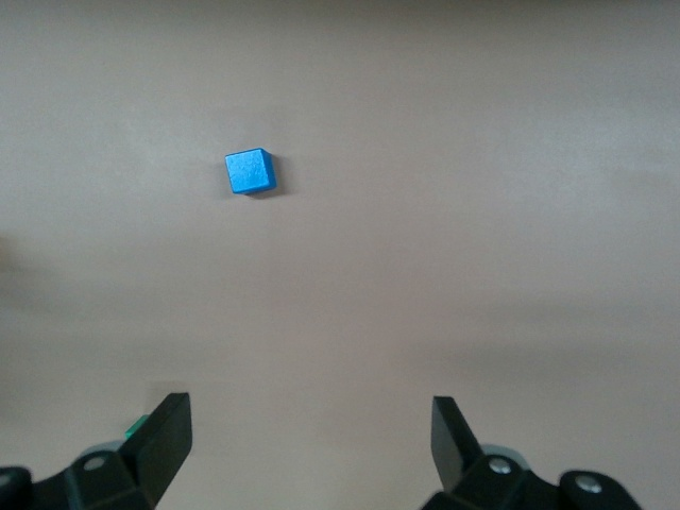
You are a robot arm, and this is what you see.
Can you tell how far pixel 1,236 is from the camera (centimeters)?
It's 58.7 centimeters away.
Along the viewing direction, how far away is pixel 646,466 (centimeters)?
I'd estimate 59.3 centimeters.
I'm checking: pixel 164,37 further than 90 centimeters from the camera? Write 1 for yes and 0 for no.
0
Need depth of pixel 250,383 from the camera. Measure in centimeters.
Close to 60.0 centimeters.
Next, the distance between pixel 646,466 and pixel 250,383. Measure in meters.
It's about 0.590 meters.
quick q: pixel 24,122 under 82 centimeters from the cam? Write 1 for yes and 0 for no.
1
